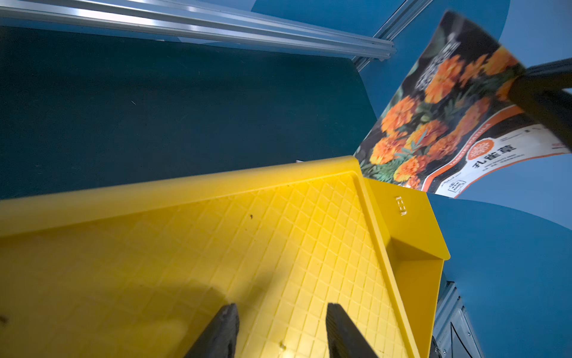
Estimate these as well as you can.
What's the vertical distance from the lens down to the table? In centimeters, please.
31.7 cm
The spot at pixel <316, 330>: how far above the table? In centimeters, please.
21.0 cm
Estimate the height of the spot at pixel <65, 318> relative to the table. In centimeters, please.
20.7 cm
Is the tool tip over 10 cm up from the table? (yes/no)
Yes
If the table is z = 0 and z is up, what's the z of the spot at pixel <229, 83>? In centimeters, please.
0.0 cm
